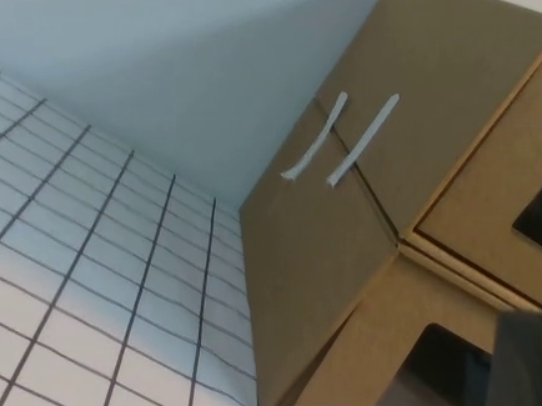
closer one? the spot at (x=125, y=249) / the spot at (x=28, y=101)
Answer: It's the spot at (x=125, y=249).
At what distance from the camera does the spot at (x=321, y=161) appear? I need it in inches.
Answer: 26.5 inches or so.
Depth to the spot at (x=200, y=179), please. I need it in inches.
Answer: I'd say 33.4 inches.
the depth at the spot at (x=121, y=300)? I need it in inches.
Answer: Roughly 21.0 inches.
Say the depth of the spot at (x=181, y=260). I need it in inches.
Answer: 25.4 inches or so.
